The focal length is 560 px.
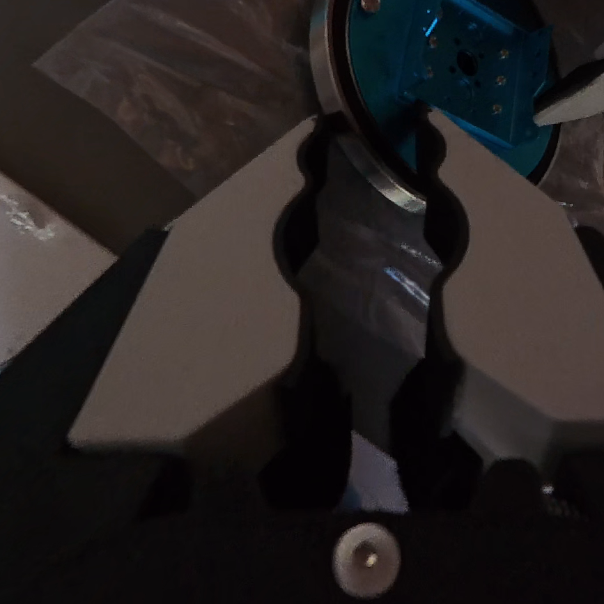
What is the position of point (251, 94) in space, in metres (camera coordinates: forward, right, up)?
(0.145, -0.013, 0.056)

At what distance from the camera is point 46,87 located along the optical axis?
0.126 meters

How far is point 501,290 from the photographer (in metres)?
0.081

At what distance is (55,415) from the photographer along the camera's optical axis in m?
0.075

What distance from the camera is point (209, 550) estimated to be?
58 millimetres

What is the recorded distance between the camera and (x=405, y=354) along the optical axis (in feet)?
0.537

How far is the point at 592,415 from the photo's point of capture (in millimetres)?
66

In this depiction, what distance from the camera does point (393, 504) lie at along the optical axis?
0.529ft

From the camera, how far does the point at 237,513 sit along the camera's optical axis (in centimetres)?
6.4

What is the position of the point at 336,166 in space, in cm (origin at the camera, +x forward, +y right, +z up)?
(15.5, 1.0, 3.9)

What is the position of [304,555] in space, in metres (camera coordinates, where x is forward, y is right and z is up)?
(0.057, 0.001, -0.021)

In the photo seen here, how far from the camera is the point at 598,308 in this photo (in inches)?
3.03
